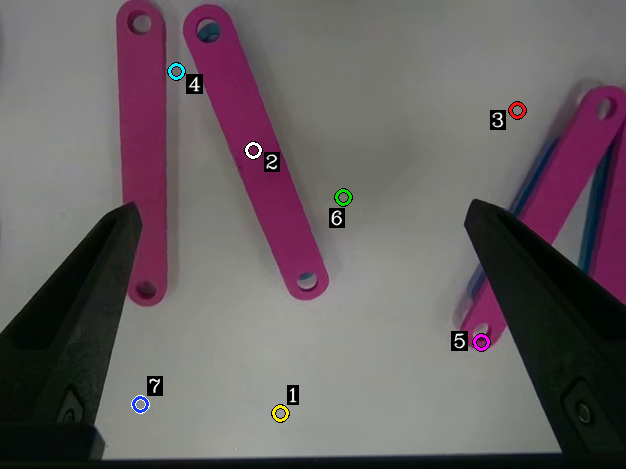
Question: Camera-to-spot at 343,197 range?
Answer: The distance between the lens and the spot at 343,197 is 19.5 cm.

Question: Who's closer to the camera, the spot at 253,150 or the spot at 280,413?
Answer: Of the spot at 253,150 and the spot at 280,413, the shallower in depth is the spot at 253,150.

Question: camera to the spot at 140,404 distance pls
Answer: The range from the camera to the spot at 140,404 is 20.7 cm.

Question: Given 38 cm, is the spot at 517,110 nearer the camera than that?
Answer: Yes

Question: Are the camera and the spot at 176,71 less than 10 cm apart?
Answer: No

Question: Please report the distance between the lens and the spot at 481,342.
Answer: The range from the camera to the spot at 481,342 is 21.2 cm.

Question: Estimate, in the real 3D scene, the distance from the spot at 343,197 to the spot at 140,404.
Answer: Between the spot at 343,197 and the spot at 140,404, the distance is 14.6 cm.

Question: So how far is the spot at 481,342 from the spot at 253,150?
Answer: In the real scene, the spot at 481,342 and the spot at 253,150 are separated by 14.3 cm, point to point.

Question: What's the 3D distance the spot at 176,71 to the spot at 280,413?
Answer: The distance of the spot at 176,71 from the spot at 280,413 is about 17.4 cm.

